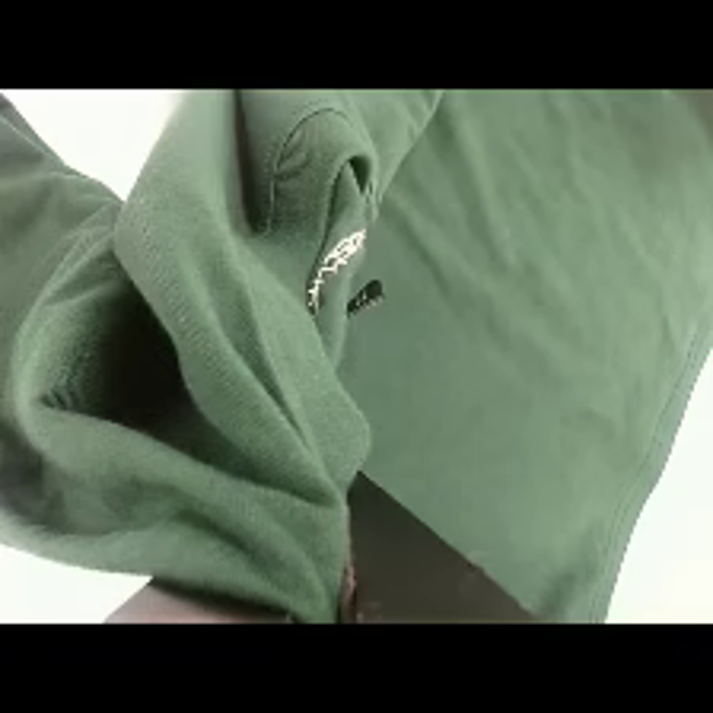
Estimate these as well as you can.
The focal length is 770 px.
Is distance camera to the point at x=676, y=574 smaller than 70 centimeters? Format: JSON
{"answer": true}
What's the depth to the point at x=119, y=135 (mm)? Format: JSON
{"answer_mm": 319}
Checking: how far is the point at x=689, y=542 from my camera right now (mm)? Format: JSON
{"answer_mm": 502}
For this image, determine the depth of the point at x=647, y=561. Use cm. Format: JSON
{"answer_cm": 48.4}
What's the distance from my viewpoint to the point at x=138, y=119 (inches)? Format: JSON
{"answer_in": 12.7}
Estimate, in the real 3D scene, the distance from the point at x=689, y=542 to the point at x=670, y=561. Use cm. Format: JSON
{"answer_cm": 2.1}
